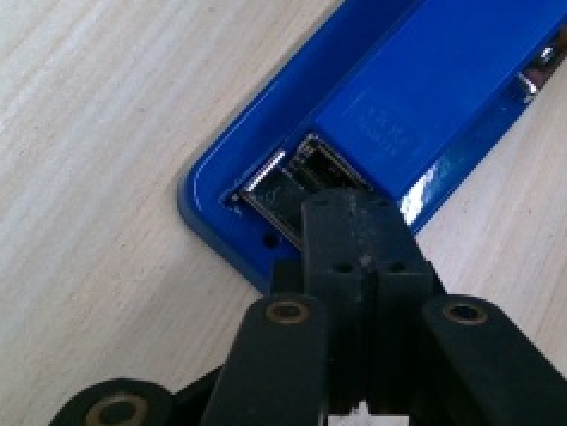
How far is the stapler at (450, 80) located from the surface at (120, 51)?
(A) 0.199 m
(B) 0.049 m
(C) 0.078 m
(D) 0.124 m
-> C
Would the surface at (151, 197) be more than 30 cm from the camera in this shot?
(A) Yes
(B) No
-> B
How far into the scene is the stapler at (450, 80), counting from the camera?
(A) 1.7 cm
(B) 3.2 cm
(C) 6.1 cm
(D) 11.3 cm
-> D
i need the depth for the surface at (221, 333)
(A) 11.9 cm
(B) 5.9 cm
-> A
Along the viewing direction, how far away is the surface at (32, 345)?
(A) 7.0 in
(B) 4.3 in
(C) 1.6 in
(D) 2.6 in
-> B
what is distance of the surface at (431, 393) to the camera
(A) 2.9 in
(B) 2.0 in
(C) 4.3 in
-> A
